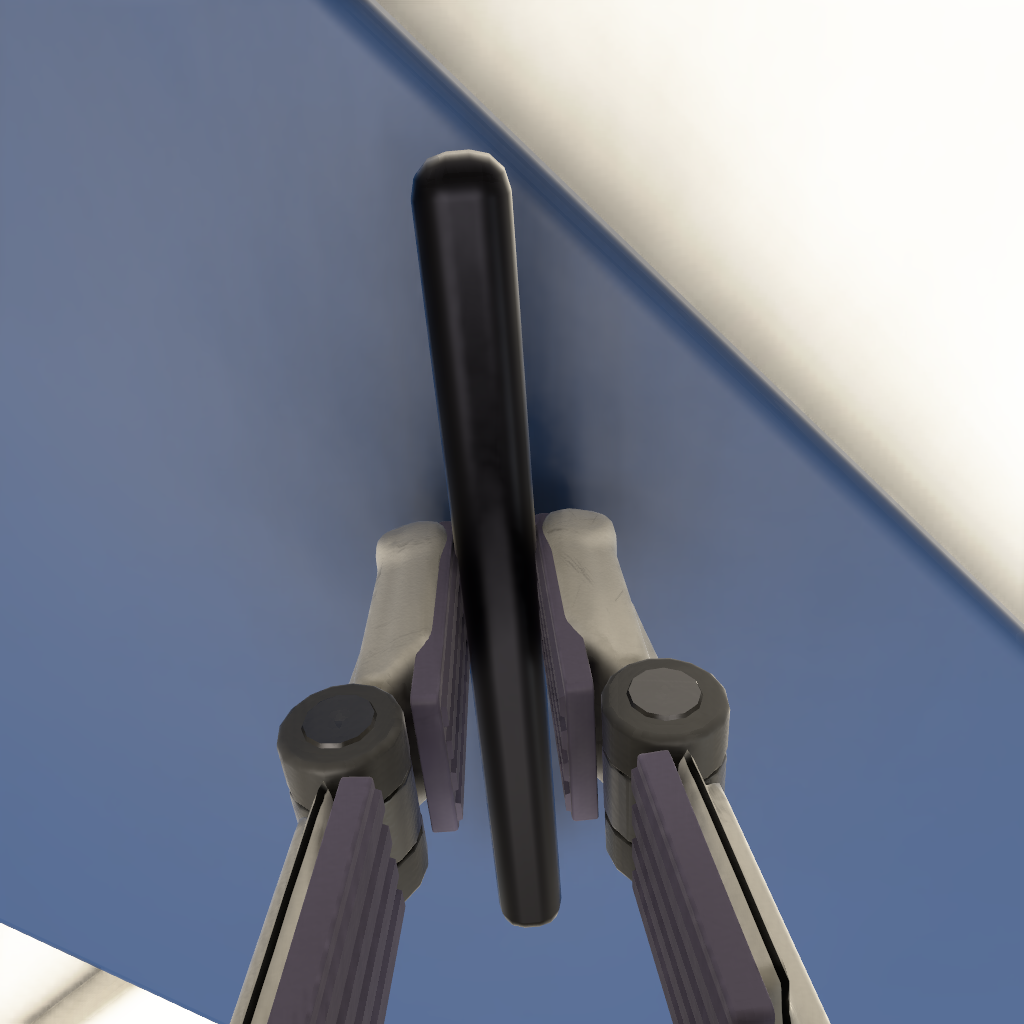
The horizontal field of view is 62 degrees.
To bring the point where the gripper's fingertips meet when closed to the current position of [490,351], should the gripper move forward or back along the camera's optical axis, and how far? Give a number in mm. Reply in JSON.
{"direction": "back", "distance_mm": 20}

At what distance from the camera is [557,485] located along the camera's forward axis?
0.159m

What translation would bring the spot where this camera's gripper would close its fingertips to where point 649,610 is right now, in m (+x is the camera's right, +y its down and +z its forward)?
(0.029, 0.001, 0.036)

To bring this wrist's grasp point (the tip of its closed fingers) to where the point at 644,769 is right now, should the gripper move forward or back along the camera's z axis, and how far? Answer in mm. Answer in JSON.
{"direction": "back", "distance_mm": 43}

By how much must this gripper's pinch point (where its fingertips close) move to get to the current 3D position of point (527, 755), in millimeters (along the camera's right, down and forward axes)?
(4, 25, 17)

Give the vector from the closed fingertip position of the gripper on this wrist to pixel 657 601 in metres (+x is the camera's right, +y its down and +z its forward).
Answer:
(0.030, 0.000, 0.035)

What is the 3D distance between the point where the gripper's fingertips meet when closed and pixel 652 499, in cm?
4.3

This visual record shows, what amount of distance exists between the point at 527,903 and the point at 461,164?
13.8cm

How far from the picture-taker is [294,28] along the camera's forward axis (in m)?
0.124

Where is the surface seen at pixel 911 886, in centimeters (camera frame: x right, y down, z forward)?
(9.8, 9.1, 20.9)

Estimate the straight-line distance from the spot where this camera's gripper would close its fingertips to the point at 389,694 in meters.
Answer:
0.034

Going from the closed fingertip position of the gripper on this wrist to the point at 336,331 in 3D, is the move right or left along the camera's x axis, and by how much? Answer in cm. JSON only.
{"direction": "left", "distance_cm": 2.8}

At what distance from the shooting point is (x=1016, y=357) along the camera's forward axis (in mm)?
210

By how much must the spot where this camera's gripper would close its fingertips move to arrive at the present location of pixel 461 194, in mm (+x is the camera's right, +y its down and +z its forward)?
(-5, -57, -30)

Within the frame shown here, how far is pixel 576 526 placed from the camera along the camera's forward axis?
13.4 centimetres

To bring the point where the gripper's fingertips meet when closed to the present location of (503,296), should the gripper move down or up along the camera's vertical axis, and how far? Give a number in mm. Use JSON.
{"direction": "up", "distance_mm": 47}

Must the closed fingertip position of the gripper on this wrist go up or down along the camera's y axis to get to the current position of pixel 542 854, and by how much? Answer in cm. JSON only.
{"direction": "down", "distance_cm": 4.8}

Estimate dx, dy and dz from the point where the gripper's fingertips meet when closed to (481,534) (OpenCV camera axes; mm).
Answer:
(-3, -15, -6)
